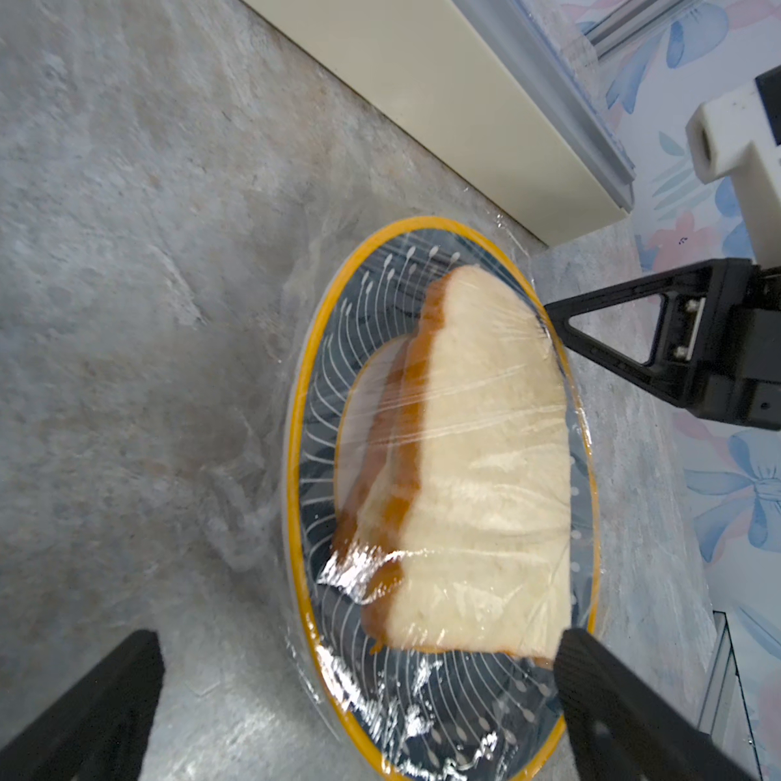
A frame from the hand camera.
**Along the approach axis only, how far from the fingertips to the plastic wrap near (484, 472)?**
2.6 inches.

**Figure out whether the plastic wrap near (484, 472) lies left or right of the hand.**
Right.

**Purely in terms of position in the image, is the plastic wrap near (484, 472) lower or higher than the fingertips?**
Higher.

